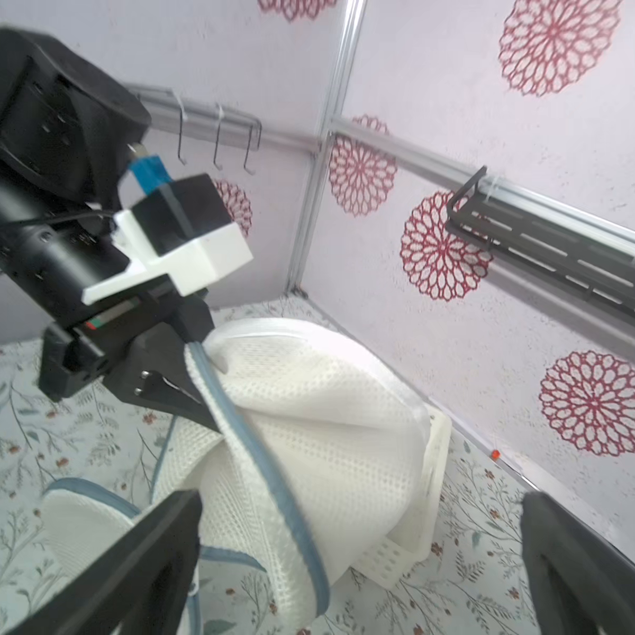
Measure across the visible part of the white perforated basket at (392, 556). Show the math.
Actual span ≈ 22.4 cm
Edge pixels: (379, 584), (451, 430)
Span in pixels = √((451 - 379)² + (584 - 430)²) = 170 px
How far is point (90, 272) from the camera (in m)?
0.203
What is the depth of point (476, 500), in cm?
57.5
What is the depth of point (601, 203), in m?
0.546
